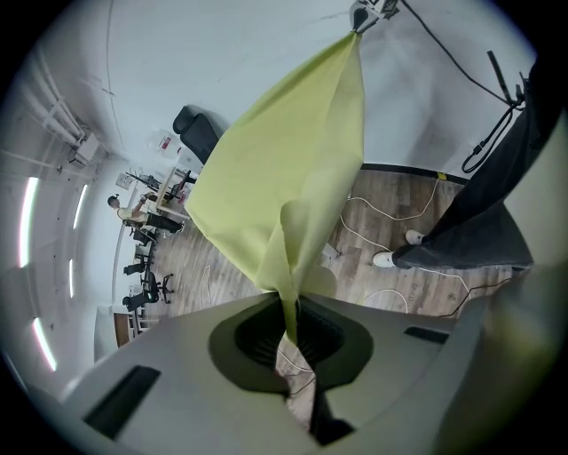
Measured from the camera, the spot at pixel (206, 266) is 1.749 m away.
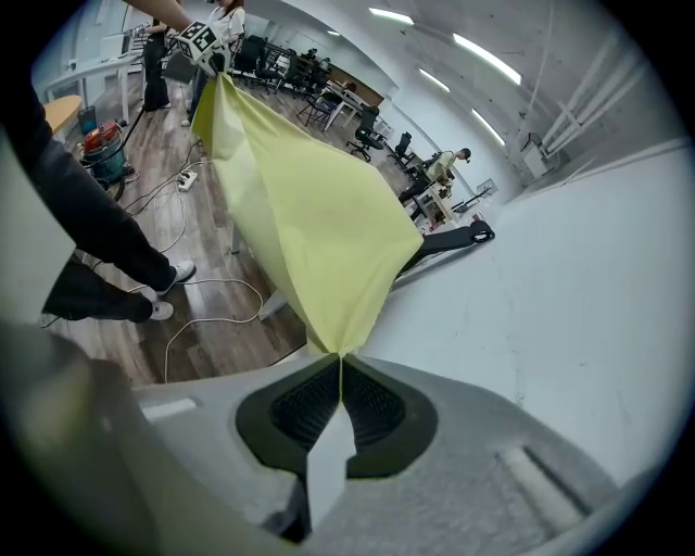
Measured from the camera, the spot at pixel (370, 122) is 2.658 m away.
